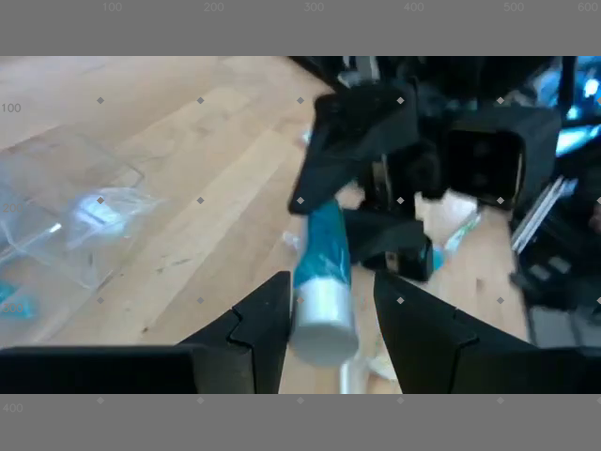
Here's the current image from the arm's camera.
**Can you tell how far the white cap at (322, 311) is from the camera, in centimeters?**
around 9.5 cm

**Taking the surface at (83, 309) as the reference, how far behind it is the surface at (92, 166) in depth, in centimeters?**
around 6.3 cm

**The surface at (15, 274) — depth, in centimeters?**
around 21.0 cm

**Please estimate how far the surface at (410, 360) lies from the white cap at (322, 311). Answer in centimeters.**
around 2.9 cm

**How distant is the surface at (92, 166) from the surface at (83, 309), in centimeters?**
around 13.7 cm

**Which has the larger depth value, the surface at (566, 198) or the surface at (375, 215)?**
the surface at (566, 198)

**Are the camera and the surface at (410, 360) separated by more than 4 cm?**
yes

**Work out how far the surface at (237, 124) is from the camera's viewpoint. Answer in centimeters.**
around 40.2 cm

